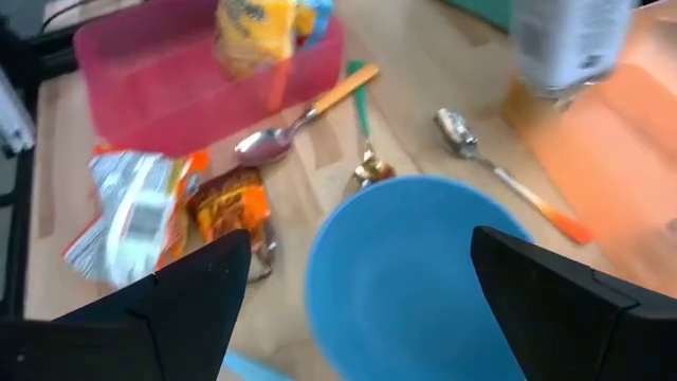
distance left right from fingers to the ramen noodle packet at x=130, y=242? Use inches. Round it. left: 7
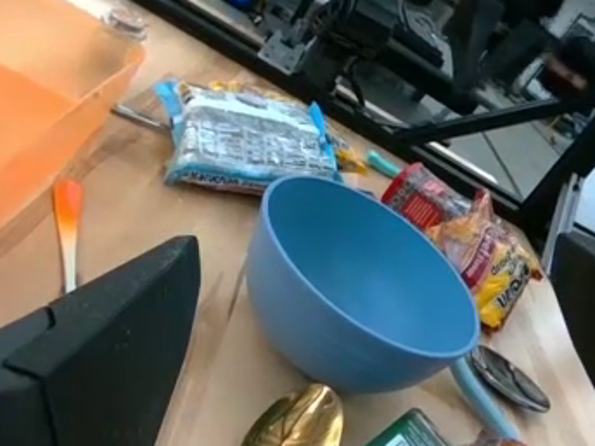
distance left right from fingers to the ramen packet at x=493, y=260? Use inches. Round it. right: 5
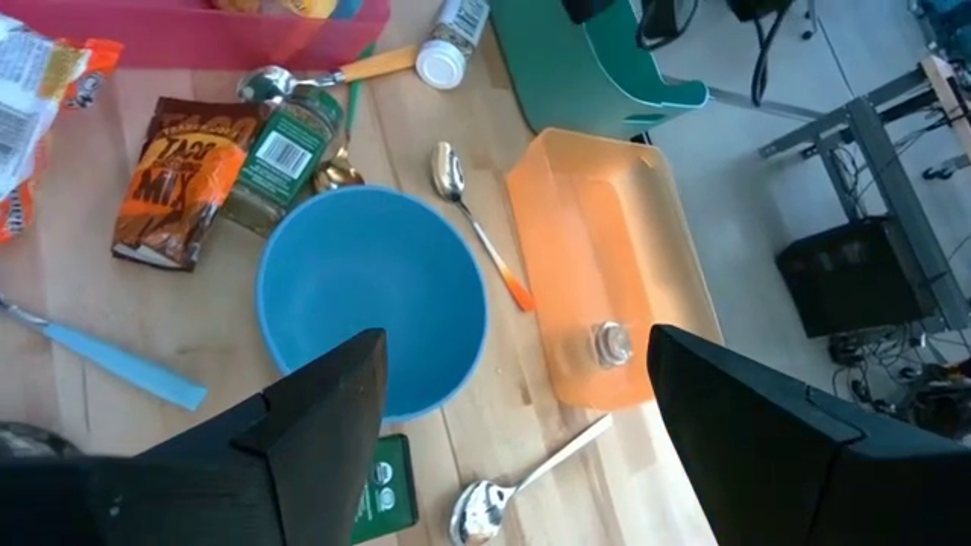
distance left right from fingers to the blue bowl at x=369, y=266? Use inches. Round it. left: 4
